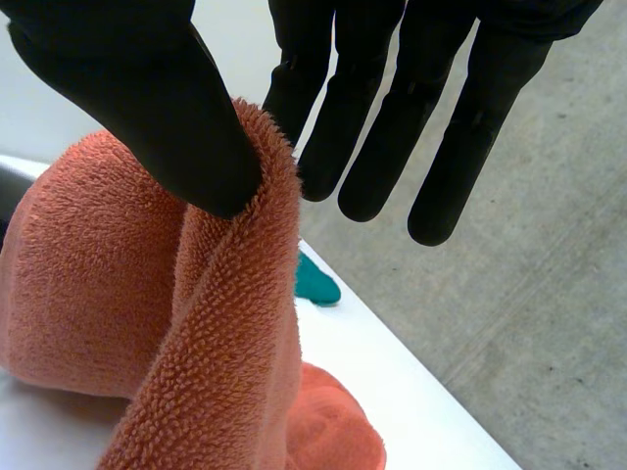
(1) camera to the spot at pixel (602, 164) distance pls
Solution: I'd estimate 58.2 cm.
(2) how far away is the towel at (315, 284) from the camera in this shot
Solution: 70.2 cm or so.
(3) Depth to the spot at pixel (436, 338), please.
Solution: The depth is 71.8 cm.
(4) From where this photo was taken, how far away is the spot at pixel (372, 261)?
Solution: Close to 82.2 cm.
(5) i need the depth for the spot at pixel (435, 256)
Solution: The depth is 73.6 cm.
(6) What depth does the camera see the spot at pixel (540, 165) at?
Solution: 63.7 cm.
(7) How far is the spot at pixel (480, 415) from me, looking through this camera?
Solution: The camera is 65.4 cm from the spot at pixel (480, 415).
